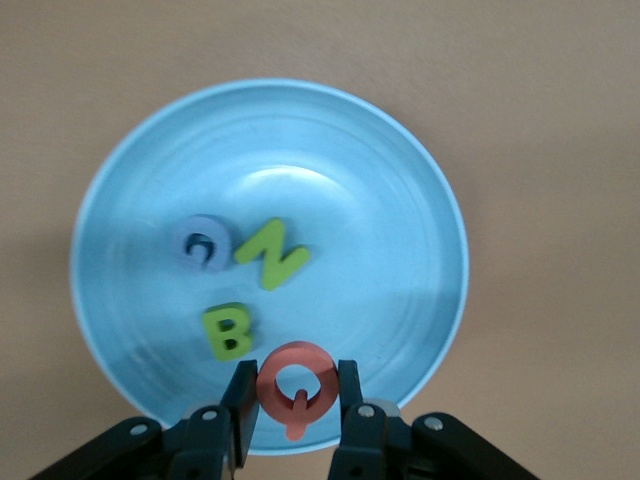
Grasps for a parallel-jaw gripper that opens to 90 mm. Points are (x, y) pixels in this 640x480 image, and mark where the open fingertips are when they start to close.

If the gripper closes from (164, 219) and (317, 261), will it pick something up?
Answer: Yes

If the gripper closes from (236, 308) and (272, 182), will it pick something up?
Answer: No

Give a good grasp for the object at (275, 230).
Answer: [[154, 253], [324, 252]]

